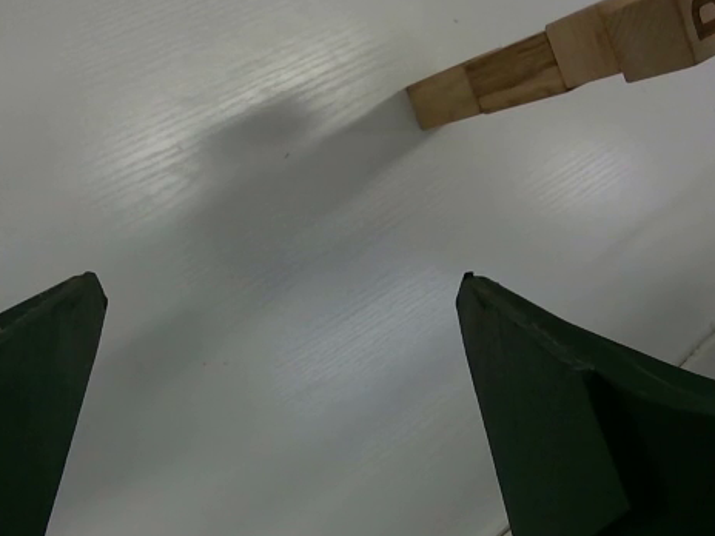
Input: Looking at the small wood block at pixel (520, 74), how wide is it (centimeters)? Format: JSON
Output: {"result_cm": 2.8}
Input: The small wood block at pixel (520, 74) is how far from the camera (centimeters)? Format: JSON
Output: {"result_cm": 29.0}
